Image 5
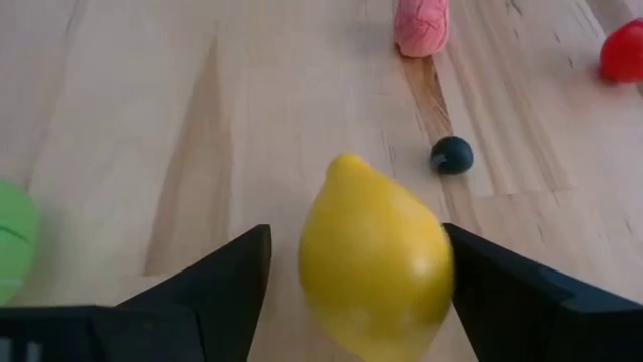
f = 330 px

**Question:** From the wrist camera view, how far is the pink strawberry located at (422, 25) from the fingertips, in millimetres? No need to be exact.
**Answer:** 97mm

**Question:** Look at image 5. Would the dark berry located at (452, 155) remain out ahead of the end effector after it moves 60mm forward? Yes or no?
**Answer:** no

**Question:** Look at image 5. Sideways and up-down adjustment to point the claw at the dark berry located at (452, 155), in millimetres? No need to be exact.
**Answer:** 36mm to the right and 22mm up

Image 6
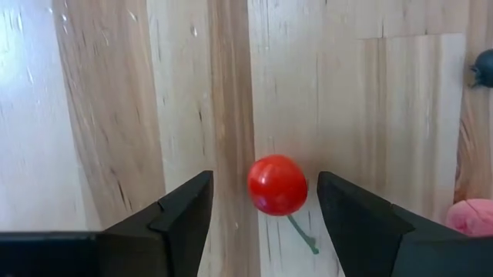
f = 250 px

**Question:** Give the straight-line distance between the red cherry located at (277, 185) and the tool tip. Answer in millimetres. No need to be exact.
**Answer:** 12mm

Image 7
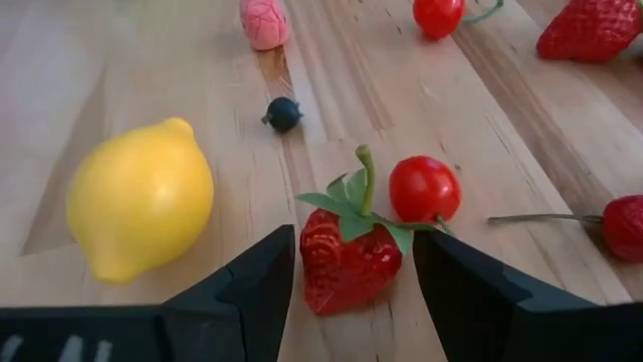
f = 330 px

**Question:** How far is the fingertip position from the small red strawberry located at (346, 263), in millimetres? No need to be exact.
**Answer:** 14mm

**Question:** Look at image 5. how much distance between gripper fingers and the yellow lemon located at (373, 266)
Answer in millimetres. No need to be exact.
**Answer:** 37mm

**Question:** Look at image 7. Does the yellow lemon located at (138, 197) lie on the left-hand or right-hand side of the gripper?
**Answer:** left

